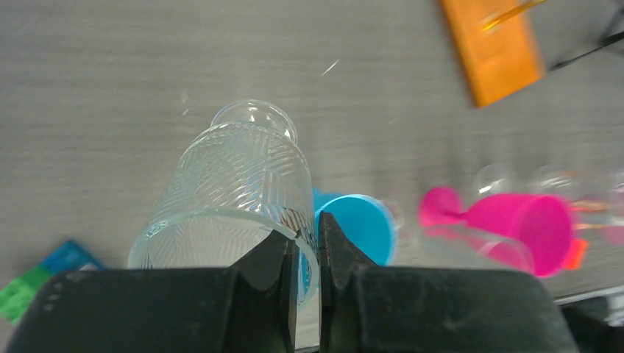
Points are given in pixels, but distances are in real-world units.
Operator: Measure pixel (177, 180) to pixel (196, 25), straight line. Roughly is fine.
Robot: 319 millimeters
Operator: How much distance separates the camera from pixel (577, 64)? Roughly is fine.
Robot: 536 millimeters
Operator: How much distance separates the camera from pixel (196, 25)? Roughly is fine.
Robot: 374 millimeters
Operator: Estimate how far pixel (288, 207) lies from pixel (392, 30) in the physical scene. Roughly is fine.
Robot: 407 millimeters
Operator: How far is pixel (577, 64) away from pixel (546, 140)? Roughly is fine.
Robot: 144 millimeters
Operator: Work out which of pixel (408, 172) and pixel (177, 180) is closer to the camera.
Robot: Pixel (177, 180)
Operator: I want to know how far pixel (546, 140) is from the camera. Roughly is fine.
Robot: 526 millimeters
